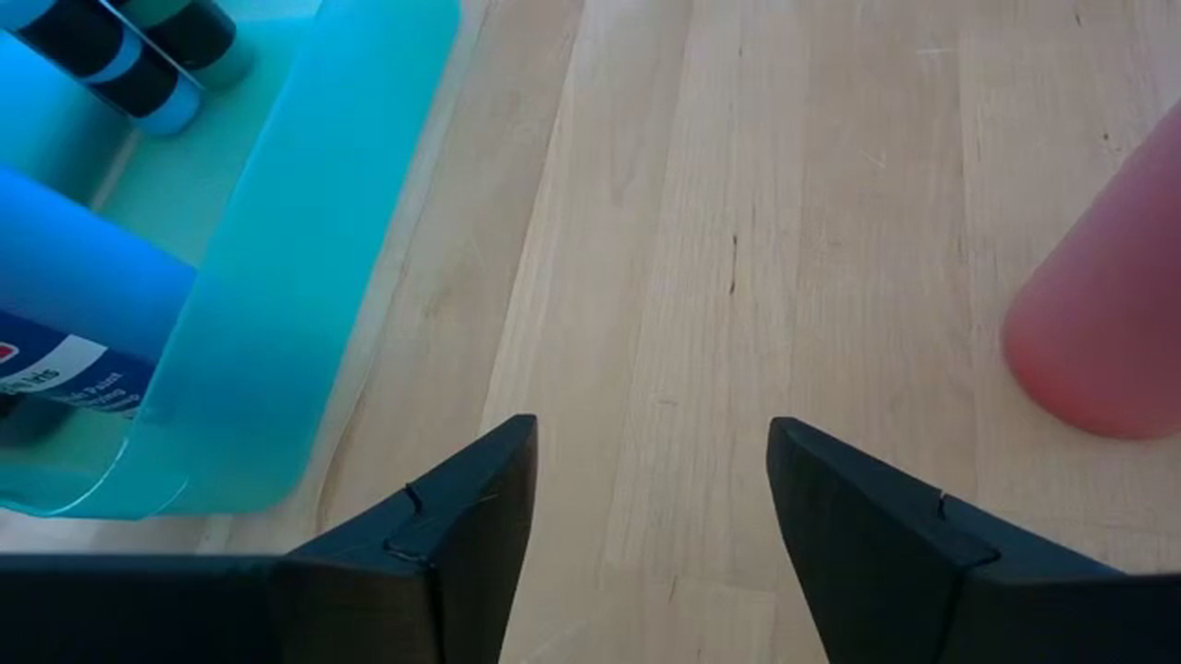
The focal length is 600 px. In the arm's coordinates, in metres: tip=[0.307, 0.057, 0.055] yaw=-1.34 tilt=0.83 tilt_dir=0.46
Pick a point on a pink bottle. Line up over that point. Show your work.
Pink bottle: at (1093, 325)
Spot straight below the gripper: (690, 504)
Offset right in the image ~ 0.091 m
Offset up in the image ~ 0.025 m
Image right, in the arm's axes = (cos(yaw), sin(yaw)) = (cos(-1.34), sin(-1.34)) = (0.229, -0.973)
Image up, in the arm's axes = (-sin(yaw), cos(yaw)) = (0.973, 0.229)
Move = offset right * image right + offset up * image up = 0.091 * (0.229, -0.973) + 0.025 * (0.973, 0.229) = (0.045, -0.083) m
Goal = tip + move = (0.307, 0.057) + (0.045, -0.083) = (0.352, -0.026) m
Length of the move = sqrt(0.045**2 + (-0.083)**2) = 0.094 m
Already lined up (within 0.02 m)? 0.094 >= 0.02, so no
